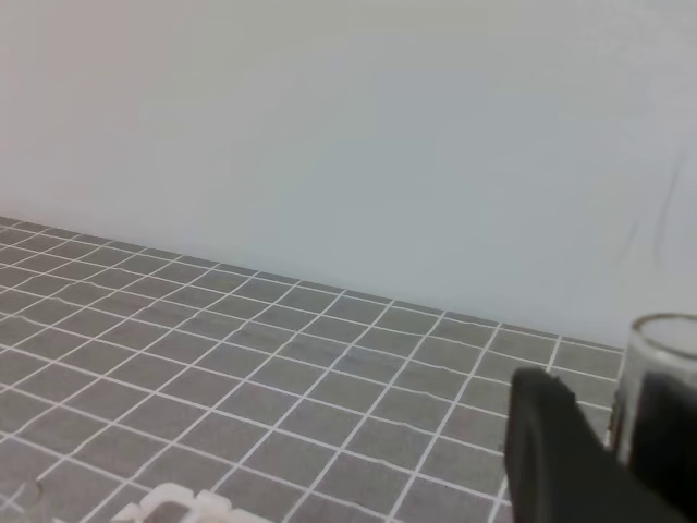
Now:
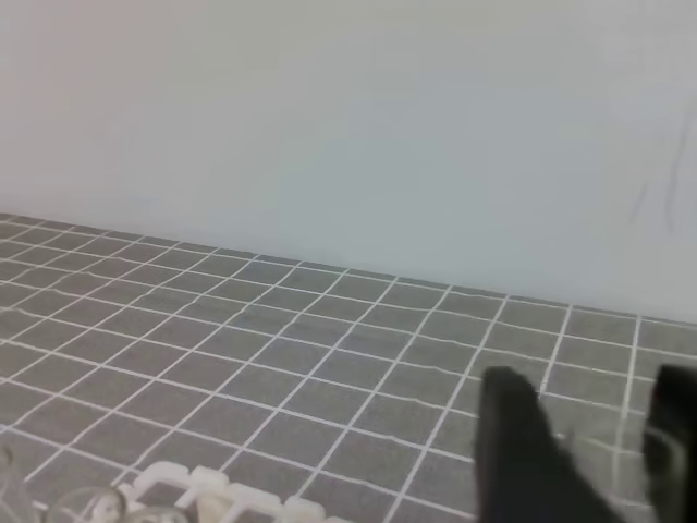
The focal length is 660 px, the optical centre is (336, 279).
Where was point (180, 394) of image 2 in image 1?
[178, 409]
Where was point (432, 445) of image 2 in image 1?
[421, 470]
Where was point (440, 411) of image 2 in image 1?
[430, 437]
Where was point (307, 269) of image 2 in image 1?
[305, 289]
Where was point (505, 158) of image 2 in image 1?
[502, 192]
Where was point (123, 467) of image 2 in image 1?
[122, 480]
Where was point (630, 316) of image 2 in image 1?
[616, 350]
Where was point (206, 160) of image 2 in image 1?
[211, 178]
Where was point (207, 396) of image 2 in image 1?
[205, 411]
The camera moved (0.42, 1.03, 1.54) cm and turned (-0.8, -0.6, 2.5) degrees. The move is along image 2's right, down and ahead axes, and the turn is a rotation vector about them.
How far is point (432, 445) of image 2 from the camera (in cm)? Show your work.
Match in image 1: (421, 470)
Lens distortion: small
Without the rotation = (421, 470) rotated by (0.8, 0.6, -2.5) degrees = (436, 456)
Shift in y = 456 - 445 = 11 px
Pixels from centre = 456 - 279 = 177 px
Depth = (focal length · move down - pixels from centre · move ahead) / shift = (660 · 1.03 - 177 · 1.54) / 11 = (679.8 - 272.58) / 11 = 407.22 / 11 = 37.0 cm
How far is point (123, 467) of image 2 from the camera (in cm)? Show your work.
Match in image 1: (122, 480)
Lens distortion: small
Without the rotation = (122, 480) rotated by (0.8, 0.6, -2.5) degrees = (139, 478)
Shift in x = 139 - 123 = 16 px
Pixels from centre = 139 - 336 = -197 px
Depth = (focal length · move right - pixels from centre · move ahead) / shift = (660 · 0.42 - (-197) · 1.54) / 16 = (277.2 - (-303.38)) / 16 = 580.58 / 16 = 36.3 cm
